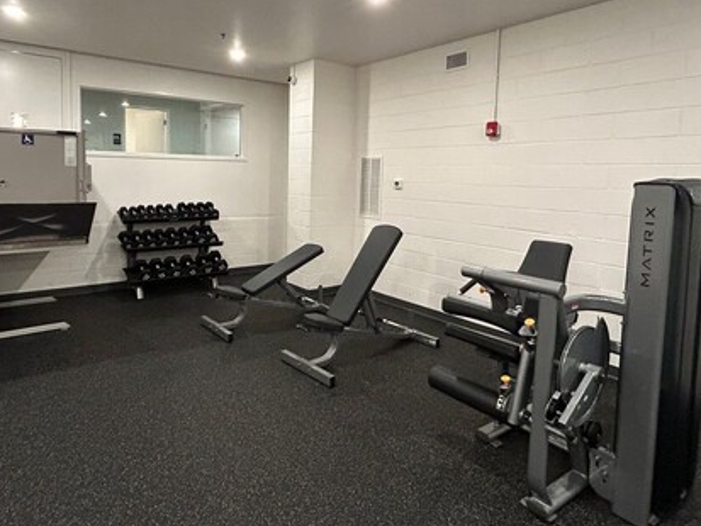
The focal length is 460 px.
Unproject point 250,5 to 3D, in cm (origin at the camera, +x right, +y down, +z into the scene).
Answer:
(-81, -207, 337)

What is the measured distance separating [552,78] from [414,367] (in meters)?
2.60

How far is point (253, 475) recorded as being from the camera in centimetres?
229

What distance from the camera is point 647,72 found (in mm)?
3385

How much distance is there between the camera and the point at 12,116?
4211 mm

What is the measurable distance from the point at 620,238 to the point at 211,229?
4391 mm

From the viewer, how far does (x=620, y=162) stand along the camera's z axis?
3.58 metres

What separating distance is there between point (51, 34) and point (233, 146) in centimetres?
264

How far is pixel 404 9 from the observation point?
3577 millimetres

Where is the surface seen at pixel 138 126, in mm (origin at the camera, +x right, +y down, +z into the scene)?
(-2686, -1729, 5269)

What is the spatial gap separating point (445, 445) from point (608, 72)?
2.93 meters

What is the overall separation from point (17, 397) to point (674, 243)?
362 cm

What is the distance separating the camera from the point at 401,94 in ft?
16.5

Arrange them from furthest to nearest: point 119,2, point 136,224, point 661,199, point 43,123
point 136,224 → point 43,123 → point 119,2 → point 661,199

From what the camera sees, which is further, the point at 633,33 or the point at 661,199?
the point at 633,33

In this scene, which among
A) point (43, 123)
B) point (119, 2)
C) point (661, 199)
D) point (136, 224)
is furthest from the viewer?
point (136, 224)

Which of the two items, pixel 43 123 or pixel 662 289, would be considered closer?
pixel 662 289

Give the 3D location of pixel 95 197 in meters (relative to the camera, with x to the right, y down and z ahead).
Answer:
(-3.04, -0.78, 5.00)

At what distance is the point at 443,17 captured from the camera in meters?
3.80

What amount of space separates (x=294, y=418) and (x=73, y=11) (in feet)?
11.9

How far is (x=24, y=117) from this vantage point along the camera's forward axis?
4.27m

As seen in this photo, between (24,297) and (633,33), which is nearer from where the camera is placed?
(633,33)

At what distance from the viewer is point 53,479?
2.11m
